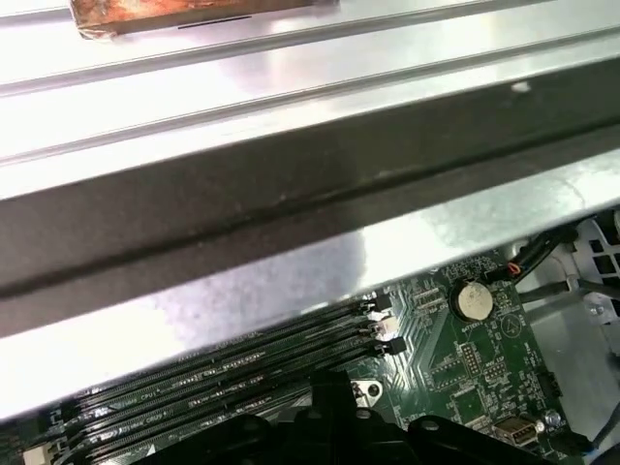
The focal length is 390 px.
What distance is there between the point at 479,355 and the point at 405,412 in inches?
1.96

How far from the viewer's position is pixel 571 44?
0.890 ft

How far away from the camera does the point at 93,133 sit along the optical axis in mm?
202

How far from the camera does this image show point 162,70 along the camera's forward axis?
21.5 cm

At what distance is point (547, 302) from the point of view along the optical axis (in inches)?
9.06

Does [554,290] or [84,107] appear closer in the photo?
[84,107]

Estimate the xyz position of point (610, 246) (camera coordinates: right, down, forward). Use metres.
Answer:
(0.174, 0.006, 0.218)

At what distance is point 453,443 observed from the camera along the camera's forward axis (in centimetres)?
9.3

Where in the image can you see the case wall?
(292, 194)

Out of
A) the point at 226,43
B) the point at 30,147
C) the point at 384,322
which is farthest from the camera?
the point at 226,43

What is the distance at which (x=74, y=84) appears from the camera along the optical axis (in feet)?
0.671

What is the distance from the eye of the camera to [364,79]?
0.772ft

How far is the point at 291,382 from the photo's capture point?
17.7cm

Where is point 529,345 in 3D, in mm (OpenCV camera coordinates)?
(120, 59, 206)

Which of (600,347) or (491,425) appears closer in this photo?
(491,425)

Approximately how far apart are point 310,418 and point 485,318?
13.4 centimetres

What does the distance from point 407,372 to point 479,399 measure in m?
0.041

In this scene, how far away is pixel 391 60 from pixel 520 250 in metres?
0.141
